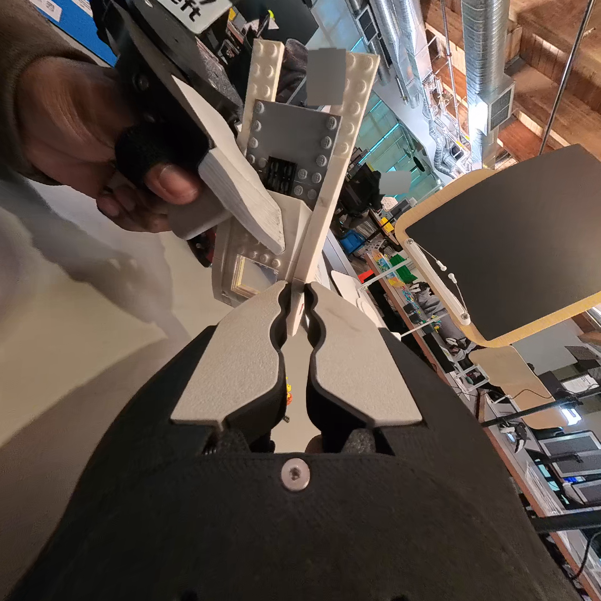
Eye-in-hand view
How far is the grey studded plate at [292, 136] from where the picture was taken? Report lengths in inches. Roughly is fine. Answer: About 5 inches
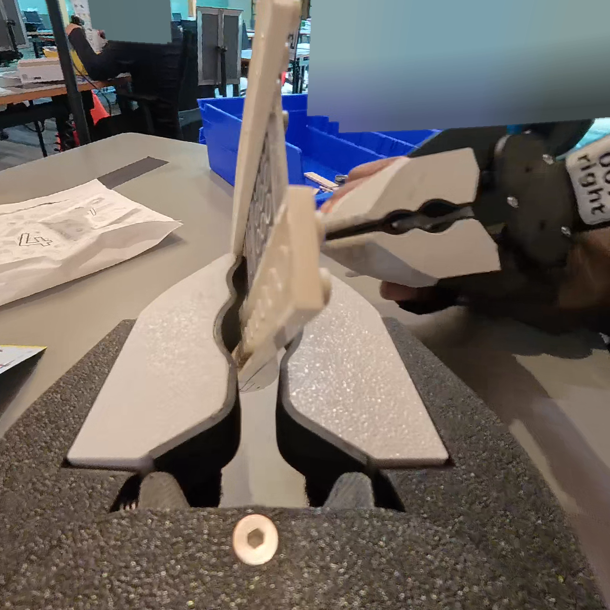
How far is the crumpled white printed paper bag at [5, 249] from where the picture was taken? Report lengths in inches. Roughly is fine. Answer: About 13 inches
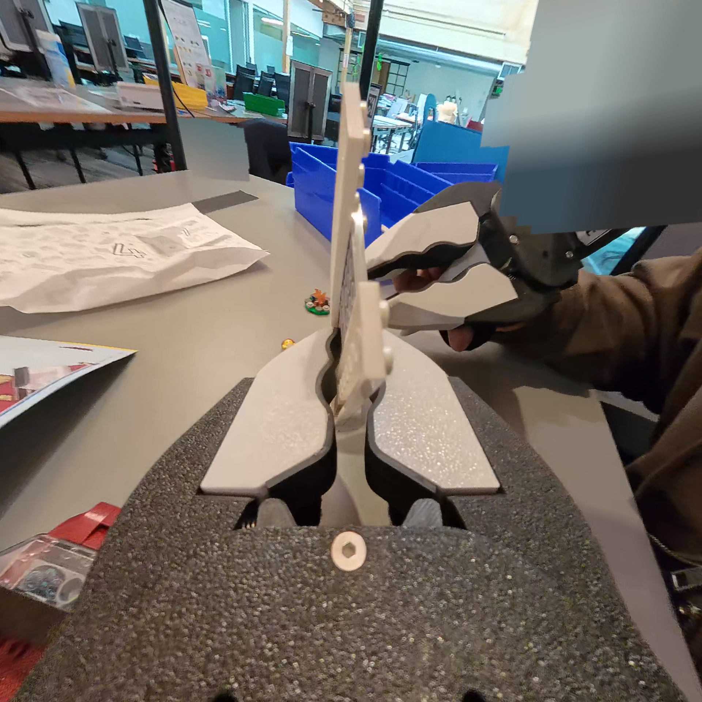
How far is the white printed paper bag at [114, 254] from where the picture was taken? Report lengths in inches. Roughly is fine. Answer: About 12 inches
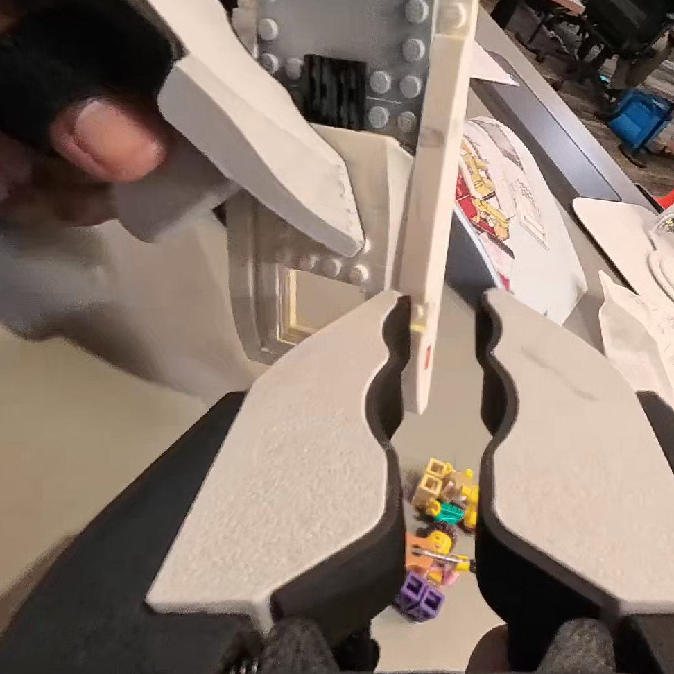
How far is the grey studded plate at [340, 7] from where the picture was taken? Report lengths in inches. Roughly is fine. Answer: About 5 inches
